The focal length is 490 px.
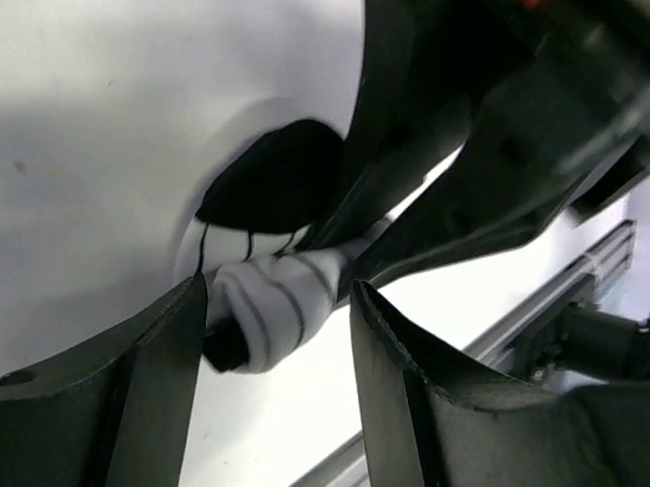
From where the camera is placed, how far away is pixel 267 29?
17.1 cm

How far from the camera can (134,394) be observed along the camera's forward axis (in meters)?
0.084

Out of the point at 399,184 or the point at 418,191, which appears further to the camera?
the point at 418,191

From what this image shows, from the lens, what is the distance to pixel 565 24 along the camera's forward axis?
8.6cm

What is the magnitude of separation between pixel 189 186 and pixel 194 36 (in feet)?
0.156

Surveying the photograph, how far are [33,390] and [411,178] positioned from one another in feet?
0.452

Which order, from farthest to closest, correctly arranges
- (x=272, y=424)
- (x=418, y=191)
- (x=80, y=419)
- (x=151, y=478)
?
(x=418, y=191) → (x=272, y=424) → (x=151, y=478) → (x=80, y=419)

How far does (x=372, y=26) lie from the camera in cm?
11.4

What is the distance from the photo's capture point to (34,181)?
12.4 cm

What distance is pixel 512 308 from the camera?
0.405 metres

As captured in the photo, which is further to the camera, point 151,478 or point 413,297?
point 413,297

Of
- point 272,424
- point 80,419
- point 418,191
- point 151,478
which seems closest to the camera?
point 80,419

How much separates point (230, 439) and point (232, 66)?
0.144m

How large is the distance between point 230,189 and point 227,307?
38 millimetres

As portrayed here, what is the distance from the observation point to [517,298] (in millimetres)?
411

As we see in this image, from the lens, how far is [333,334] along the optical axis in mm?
234

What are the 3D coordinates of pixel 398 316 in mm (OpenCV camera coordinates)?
(16, 17, 112)

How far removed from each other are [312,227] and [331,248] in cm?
1.1

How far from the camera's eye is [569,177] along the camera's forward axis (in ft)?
0.286

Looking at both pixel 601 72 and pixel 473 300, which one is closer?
pixel 601 72

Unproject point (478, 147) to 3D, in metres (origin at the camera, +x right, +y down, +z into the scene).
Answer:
(0.032, -0.020, 0.104)

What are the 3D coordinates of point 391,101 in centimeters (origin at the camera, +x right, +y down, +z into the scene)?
(1.7, -3.7, 12.6)

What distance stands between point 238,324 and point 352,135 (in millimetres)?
67
